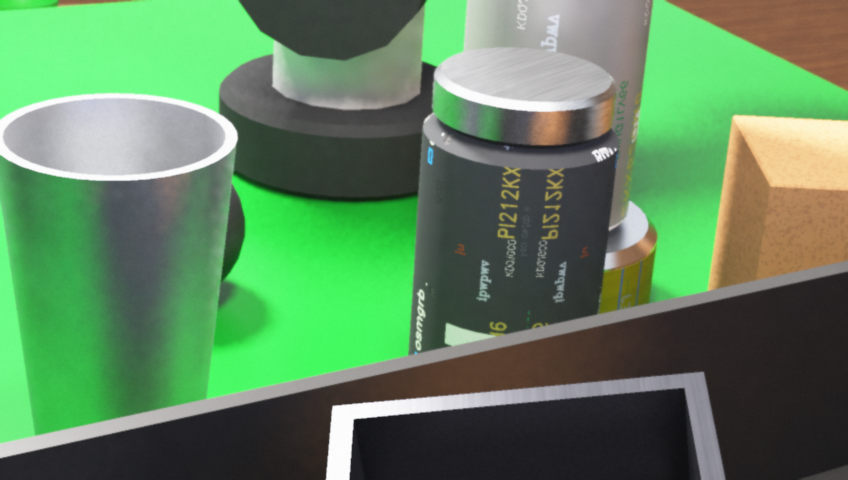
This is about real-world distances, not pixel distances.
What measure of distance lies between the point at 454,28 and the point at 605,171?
45.2cm

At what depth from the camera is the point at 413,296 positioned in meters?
0.555

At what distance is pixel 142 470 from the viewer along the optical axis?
0.400m

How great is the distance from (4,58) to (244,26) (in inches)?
5.57

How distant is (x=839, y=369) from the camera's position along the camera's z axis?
0.518m

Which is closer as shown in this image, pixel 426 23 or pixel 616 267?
pixel 616 267

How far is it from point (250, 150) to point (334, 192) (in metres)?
0.042

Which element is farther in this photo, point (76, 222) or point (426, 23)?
point (426, 23)

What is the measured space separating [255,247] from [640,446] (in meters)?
0.306

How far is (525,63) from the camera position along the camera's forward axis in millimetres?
538

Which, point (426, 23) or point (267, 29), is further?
point (426, 23)

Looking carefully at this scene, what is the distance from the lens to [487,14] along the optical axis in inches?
22.84

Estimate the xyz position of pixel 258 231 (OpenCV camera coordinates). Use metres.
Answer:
(-0.068, -0.003, 0.685)

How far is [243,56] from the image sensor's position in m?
0.892

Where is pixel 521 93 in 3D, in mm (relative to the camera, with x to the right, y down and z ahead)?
(30, -45, 511)

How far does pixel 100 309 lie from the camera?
0.457 metres

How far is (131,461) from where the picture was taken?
39.7 centimetres

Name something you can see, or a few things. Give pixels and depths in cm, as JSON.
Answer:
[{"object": "jar", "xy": [512, 195], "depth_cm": 51.2}]
